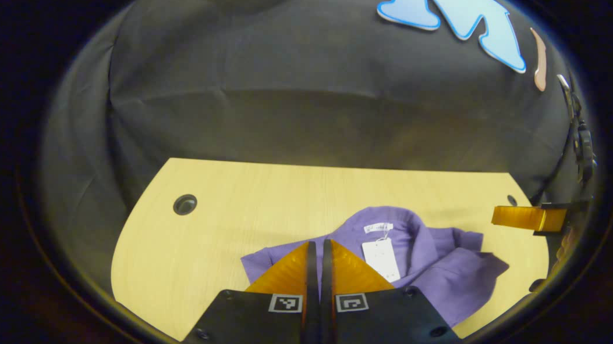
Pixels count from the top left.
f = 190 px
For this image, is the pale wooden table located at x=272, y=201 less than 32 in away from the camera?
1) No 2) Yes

2

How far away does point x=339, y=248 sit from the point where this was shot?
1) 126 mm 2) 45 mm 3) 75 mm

1

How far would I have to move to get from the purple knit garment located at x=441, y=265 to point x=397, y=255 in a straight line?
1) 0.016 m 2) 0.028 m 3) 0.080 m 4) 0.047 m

3

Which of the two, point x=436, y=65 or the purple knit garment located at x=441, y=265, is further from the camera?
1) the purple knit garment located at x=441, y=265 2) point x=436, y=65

2

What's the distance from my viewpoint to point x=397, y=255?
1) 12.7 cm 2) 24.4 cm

2

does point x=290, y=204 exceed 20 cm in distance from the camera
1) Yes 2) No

1

